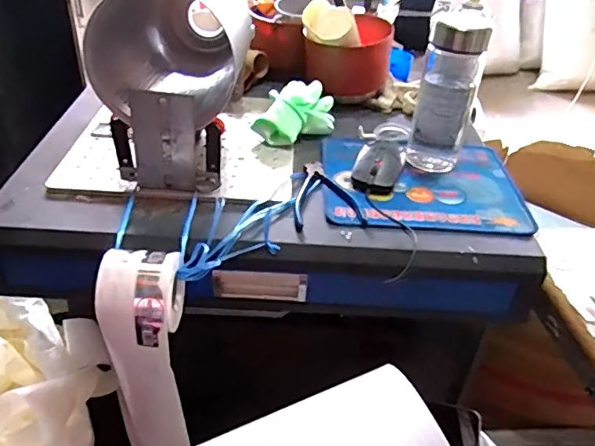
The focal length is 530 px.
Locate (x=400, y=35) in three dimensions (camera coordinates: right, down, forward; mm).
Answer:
(211, -385, 1084)

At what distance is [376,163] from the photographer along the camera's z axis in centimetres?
68.8

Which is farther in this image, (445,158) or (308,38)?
(308,38)

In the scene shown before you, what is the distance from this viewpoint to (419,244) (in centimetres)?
59.3

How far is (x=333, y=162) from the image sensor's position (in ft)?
2.399

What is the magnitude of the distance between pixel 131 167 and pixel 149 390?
0.864ft

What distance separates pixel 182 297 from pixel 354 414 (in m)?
0.351

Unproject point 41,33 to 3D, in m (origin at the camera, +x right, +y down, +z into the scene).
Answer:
(-0.813, -0.604, 1.679)

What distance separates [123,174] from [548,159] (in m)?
1.085

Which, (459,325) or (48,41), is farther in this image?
(48,41)

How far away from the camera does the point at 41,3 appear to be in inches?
63.78

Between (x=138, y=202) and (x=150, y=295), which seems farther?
(x=138, y=202)

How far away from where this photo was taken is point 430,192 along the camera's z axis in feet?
2.251

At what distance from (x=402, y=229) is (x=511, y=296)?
14.9cm

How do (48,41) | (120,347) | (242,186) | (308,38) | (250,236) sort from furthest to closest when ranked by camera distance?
1. (48,41)
2. (308,38)
3. (242,186)
4. (250,236)
5. (120,347)

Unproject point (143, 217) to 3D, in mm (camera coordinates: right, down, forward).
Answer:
(-178, -6, 613)

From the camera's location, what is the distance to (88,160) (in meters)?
0.699

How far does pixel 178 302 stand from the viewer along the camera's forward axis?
0.588m

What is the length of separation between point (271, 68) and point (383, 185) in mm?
381

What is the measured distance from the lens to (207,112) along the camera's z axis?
58.5cm

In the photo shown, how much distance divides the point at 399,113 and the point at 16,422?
741 millimetres

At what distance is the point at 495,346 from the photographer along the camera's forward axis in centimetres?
94.9

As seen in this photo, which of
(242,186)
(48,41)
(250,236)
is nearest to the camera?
(250,236)
